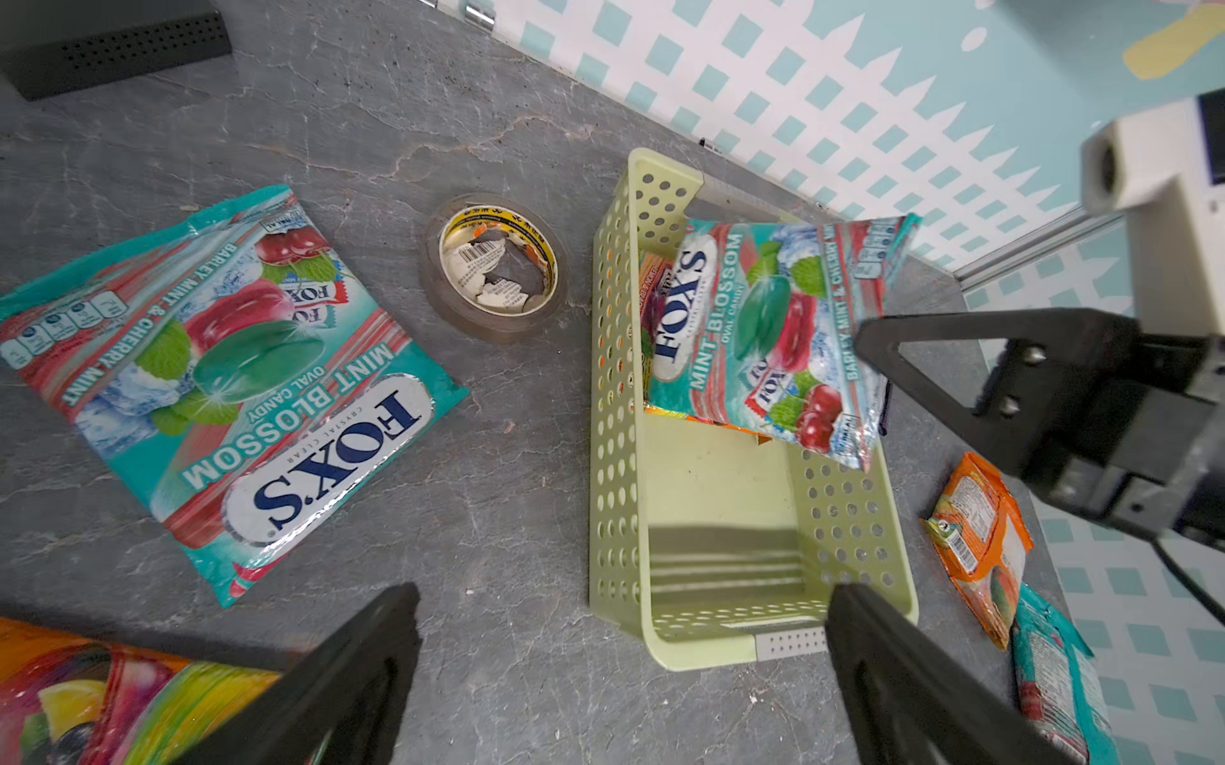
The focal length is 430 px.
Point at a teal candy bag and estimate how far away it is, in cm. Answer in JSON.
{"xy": [210, 343], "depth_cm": 20.4}
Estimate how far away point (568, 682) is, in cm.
24.5
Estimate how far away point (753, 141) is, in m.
0.535
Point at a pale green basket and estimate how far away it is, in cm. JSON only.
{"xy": [734, 527], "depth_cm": 33.2}
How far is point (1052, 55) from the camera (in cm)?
44.7
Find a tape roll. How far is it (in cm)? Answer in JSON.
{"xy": [499, 325], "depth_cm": 27.8}
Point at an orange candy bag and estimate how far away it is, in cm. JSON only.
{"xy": [976, 527], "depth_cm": 45.1}
